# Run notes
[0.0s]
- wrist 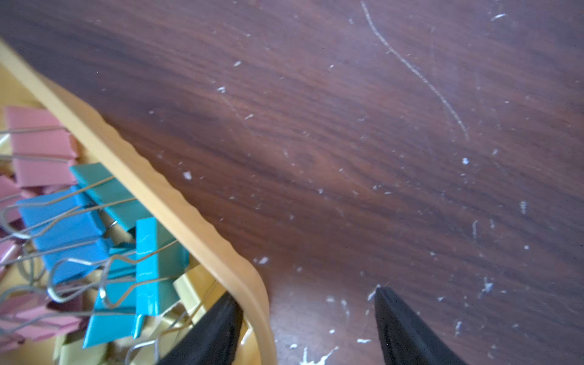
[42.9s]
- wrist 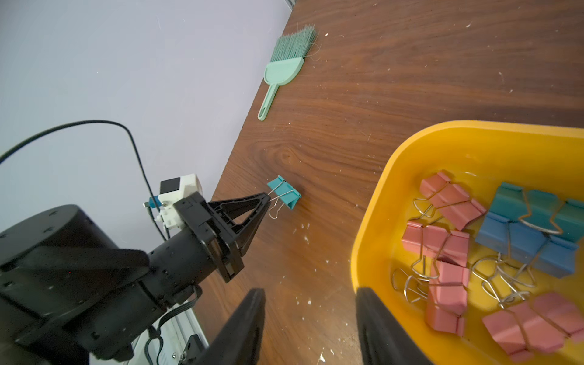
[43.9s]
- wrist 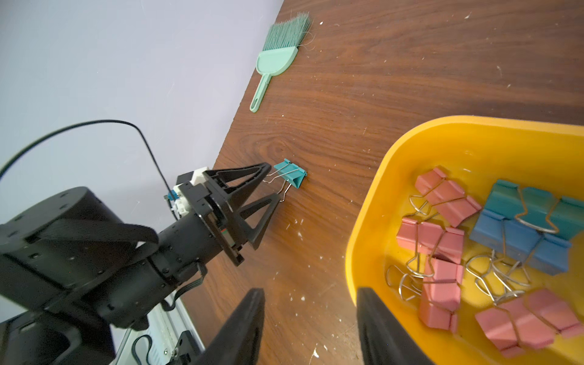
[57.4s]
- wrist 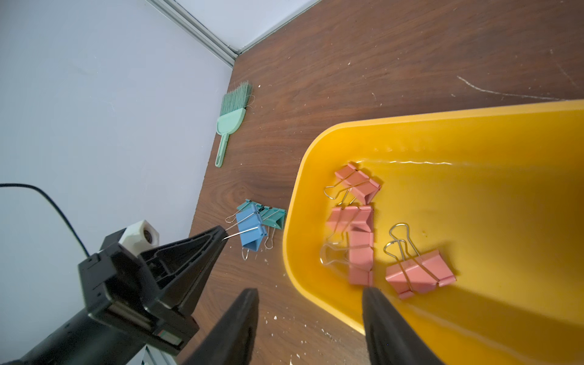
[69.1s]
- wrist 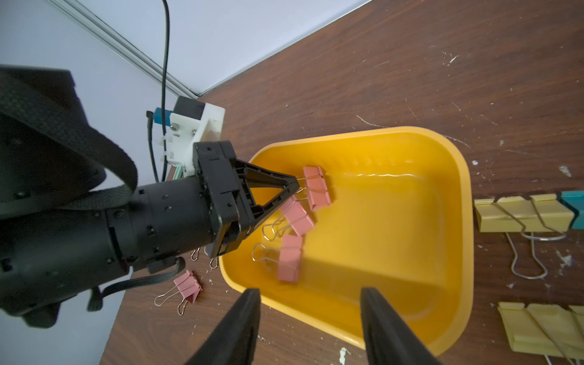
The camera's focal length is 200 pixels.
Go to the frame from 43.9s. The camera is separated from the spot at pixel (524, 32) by 205 mm.
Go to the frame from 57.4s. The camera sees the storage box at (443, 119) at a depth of 158 mm.
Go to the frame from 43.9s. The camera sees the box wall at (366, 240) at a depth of 193 mm.
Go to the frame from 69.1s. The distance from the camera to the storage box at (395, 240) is 213 mm.
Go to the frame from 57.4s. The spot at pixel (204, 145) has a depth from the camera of 584 mm.
